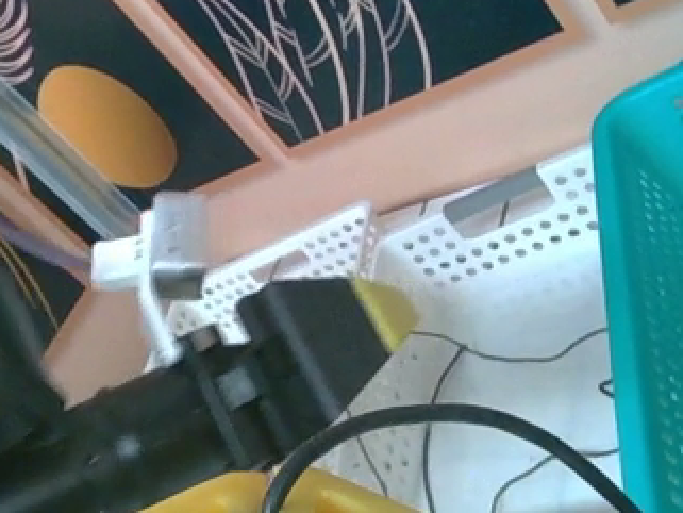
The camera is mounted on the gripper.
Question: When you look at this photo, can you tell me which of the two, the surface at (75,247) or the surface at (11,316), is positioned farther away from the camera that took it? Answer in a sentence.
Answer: The surface at (75,247) is further.

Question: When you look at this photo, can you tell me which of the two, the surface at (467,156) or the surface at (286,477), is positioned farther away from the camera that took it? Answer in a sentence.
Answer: The surface at (467,156) is further.

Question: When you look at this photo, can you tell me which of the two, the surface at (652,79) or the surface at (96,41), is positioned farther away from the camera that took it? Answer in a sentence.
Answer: The surface at (96,41) is further.

